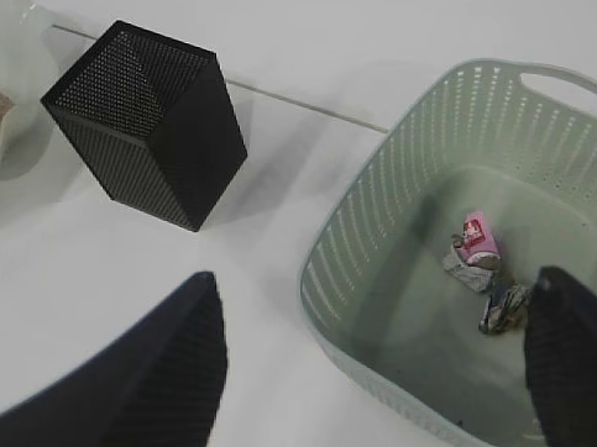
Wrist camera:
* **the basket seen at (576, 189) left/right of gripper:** Right.
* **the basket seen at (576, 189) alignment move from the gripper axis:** 5.7 in right / 4.6 in down.
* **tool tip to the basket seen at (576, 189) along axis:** 10.4 in.
